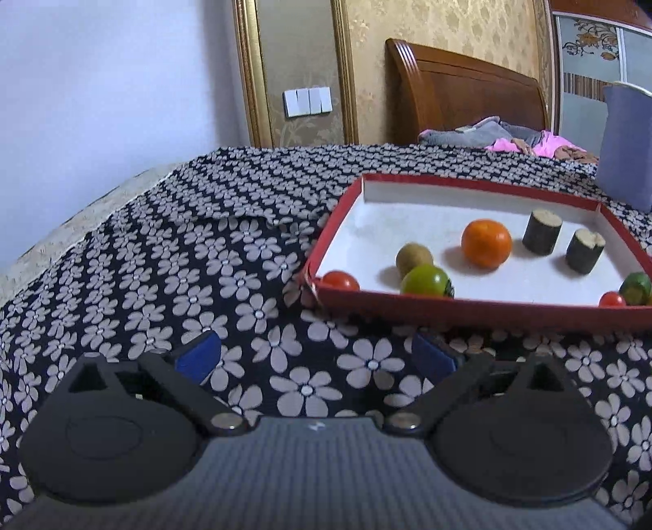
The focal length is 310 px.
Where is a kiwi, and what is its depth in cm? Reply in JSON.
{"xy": [413, 255], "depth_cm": 21.4}
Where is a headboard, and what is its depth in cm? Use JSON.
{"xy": [442, 91], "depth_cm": 113.3}
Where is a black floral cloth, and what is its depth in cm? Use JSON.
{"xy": [211, 249], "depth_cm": 30.2}
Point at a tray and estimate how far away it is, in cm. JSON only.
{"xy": [533, 293], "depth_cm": 19.4}
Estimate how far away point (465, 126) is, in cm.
124.4
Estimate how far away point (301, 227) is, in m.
0.302
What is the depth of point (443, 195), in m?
0.313
